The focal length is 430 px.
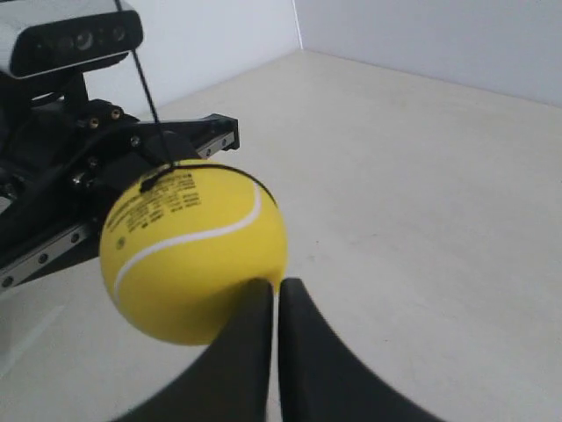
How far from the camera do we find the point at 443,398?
278mm

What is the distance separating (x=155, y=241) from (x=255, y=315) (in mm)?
39

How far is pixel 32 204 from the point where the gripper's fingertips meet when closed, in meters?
0.13

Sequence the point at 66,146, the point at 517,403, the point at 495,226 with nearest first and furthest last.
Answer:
the point at 66,146 < the point at 517,403 < the point at 495,226

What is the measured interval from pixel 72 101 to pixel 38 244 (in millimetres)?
74

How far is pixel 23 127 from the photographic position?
215 millimetres

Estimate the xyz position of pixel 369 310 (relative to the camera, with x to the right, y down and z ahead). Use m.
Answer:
(0.072, 0.093, 0.350)

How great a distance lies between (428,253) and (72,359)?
1.065ft

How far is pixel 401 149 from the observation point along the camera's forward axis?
1.828 ft

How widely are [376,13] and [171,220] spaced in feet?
2.46

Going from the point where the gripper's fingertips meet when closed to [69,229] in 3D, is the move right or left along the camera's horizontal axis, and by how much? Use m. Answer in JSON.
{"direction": "left", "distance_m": 0.098}

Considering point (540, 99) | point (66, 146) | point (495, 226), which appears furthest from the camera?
point (540, 99)

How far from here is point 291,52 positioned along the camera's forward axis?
101.3cm

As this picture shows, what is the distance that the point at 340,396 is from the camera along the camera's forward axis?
65mm

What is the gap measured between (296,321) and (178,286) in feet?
0.12

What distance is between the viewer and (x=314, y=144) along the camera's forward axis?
62.0 cm

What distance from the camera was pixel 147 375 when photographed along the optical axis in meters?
0.34

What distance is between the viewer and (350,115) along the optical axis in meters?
0.68

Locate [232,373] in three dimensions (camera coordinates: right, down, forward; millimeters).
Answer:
(-8, 29, 72)

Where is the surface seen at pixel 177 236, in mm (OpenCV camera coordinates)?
(-27, 11, 116)

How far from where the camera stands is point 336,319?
0.35 meters

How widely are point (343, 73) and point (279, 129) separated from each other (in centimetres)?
24.5

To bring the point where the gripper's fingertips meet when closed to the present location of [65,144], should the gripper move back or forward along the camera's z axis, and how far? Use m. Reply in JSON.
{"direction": "forward", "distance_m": 0.088}

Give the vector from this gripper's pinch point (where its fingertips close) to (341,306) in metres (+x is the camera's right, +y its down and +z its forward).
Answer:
(0.051, 0.060, 0.240)

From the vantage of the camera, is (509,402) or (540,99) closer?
(509,402)

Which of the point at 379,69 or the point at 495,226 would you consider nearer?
the point at 495,226

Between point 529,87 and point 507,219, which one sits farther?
point 529,87
